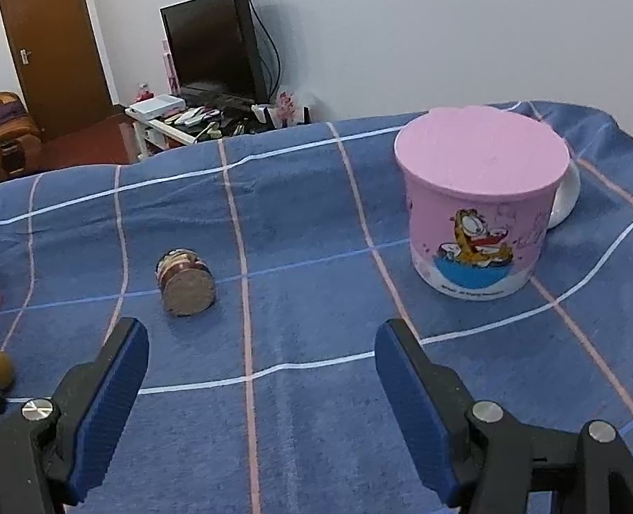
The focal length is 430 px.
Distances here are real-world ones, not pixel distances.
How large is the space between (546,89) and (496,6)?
21.6cm

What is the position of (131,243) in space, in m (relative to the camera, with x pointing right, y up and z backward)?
(-0.140, 0.009, -0.301)

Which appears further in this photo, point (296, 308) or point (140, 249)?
point (140, 249)

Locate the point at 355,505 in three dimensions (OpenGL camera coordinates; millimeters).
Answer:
(19, -101, -151)

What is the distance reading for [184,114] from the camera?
1.825 metres

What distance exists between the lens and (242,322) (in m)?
0.248

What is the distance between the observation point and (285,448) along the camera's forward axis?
0.176 m

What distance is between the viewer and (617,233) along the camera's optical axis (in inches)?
8.52

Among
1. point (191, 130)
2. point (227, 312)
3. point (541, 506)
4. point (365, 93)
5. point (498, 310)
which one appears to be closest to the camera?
point (541, 506)

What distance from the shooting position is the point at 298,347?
22.7 cm

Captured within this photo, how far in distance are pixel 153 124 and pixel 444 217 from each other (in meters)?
1.948

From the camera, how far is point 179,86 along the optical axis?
1964mm

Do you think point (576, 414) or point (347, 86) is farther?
point (347, 86)

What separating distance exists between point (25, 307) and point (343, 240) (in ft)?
0.822

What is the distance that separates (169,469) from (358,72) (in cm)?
127.1

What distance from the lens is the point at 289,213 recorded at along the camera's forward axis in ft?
1.002

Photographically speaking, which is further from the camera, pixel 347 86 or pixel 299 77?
pixel 299 77

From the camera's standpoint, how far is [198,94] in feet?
6.053

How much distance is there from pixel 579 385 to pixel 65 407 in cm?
21.5

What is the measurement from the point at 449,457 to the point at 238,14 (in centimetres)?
154.7

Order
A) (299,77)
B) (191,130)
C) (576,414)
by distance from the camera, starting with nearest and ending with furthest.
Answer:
1. (576,414)
2. (299,77)
3. (191,130)

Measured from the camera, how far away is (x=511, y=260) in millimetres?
220

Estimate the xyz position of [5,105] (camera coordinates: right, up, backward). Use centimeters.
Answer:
(-254.9, 121.6, -264.6)
